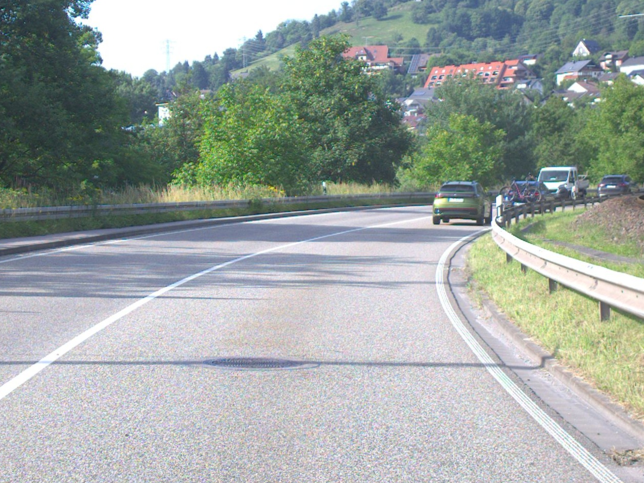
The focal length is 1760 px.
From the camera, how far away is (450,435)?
11.1 meters

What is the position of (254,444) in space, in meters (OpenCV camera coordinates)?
(-0.40, 1.19, 10.44)

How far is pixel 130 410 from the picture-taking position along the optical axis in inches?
469

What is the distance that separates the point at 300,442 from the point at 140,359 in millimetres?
4865

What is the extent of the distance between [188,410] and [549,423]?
7.99 ft

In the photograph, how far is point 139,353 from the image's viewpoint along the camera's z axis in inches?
620

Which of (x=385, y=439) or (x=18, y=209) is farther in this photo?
(x=18, y=209)

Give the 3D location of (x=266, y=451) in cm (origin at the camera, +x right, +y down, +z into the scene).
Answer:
(-32, 122, 1027)

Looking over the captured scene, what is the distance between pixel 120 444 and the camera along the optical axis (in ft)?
34.1

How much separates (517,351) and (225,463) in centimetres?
748

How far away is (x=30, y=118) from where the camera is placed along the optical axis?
46964 millimetres

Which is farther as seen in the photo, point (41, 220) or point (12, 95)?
point (12, 95)

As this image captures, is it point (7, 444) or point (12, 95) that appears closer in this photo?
point (7, 444)

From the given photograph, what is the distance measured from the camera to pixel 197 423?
11247 mm

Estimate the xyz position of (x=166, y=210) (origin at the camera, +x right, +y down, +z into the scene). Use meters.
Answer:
(-4.69, -0.92, 52.90)

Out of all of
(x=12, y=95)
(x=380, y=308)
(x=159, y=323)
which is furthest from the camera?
(x=12, y=95)

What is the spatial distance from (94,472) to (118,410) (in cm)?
252

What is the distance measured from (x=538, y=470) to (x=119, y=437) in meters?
2.56

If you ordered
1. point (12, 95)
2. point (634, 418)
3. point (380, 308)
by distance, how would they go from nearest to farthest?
point (634, 418) → point (380, 308) → point (12, 95)

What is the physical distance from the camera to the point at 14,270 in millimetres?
27646

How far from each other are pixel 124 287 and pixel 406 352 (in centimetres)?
892

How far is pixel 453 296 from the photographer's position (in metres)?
24.2

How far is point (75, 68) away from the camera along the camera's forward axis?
1956 inches
